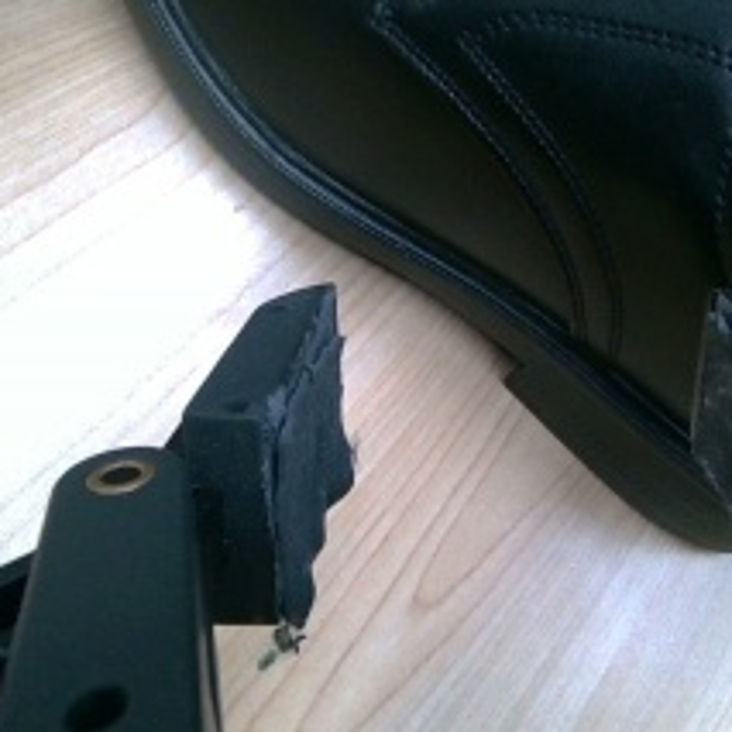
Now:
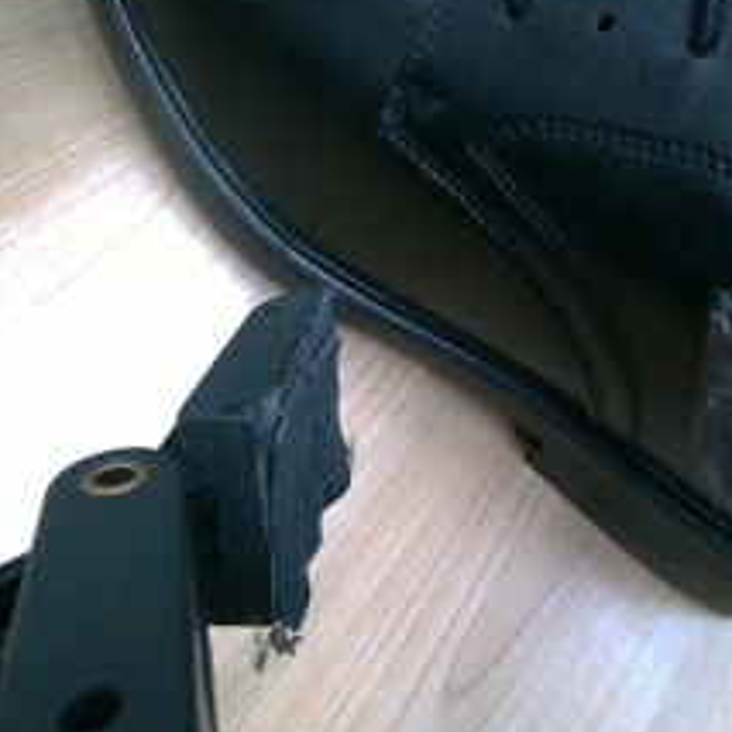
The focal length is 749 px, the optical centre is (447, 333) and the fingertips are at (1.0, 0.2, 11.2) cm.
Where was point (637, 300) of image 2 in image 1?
[622, 197]
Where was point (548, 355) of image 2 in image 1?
[531, 264]
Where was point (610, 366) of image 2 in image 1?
[592, 272]
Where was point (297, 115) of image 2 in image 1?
[290, 10]
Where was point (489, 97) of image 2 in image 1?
out of view
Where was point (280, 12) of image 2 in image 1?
out of view
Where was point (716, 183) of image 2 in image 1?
[705, 73]
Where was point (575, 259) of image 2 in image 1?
[561, 153]
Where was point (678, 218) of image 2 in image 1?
[665, 108]
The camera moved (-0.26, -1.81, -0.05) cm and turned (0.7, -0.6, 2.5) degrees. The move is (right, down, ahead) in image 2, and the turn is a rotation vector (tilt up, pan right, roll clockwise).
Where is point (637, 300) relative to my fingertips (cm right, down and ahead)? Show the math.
Match in image 1: (622, 197)
Lens distortion: small
Without the rotation = (622, 197) rotated by (-0.7, 0.6, -2.5) degrees = (624, 198)
Disparity in y = 198 - 300 = -102 px
Pixels from centre = 198 - 333 = -135 px
Depth = (focal length · move down - pixels from centre · move ahead) / disparity = (749 · (-1.81) - (-135) · (-0.05)) / (-102) = (-1355.69 - 6.75) / (-102) = -1362.44 / (-102) = 13.4 cm
Right of the camera = (x - centre x) · depth / focal length = (637 - 447) · 13.4 / 749 = 3.4 cm
Down from the camera = (y - centre y) · depth / focal length = (300 - 333) · 13.4 / 749 = -0.6 cm
Offset = (right, down, depth) - fingertips = (3.4, -0.6, 13.4) - (1.0, 0.2, 11.2) = (2.4, -0.8, 2.2) cm
Between the fingers? no
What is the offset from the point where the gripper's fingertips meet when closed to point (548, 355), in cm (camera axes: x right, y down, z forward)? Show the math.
Match in image 1: (531, 264)
Lens distortion: small
Without the rotation = (531, 264) rotated by (-0.7, 0.6, -2.5) degrees = (536, 269)
Disparity in y = 269 - 355 = -86 px
Pixels from centre = 269 - 333 = -64 px
Depth = (focal length · move down - pixels from centre · move ahead) / disparity = (749 · (-1.81) - (-64) · (-0.05)) / (-86) = (-1355.69 - 3.2) / (-86) = -1358.89 / (-86) = 15.8 cm
Right of the camera = (x - centre x) · depth / focal length = (548 - 447) · 15.8 / 749 = 2.1 cm
Down from the camera = (y - centre y) · depth / focal length = (355 - 333) · 15.8 / 749 = 0.5 cm
Offset = (right, down, depth) - fingertips = (2.1, 0.5, 15.8) - (1.0, 0.2, 11.2) = (1.1, 0.3, 4.6) cm
Between the fingers? no
